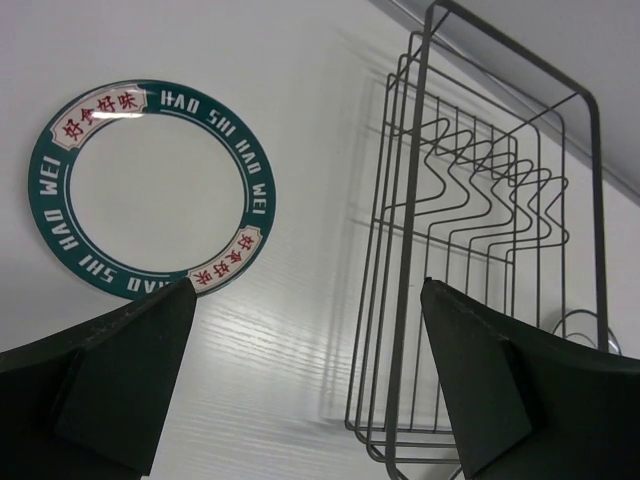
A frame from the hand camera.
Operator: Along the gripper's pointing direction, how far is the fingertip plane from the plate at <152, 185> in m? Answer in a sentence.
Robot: I'd say 0.155 metres.
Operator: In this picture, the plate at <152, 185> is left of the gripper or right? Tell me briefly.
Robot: Hmm, left.
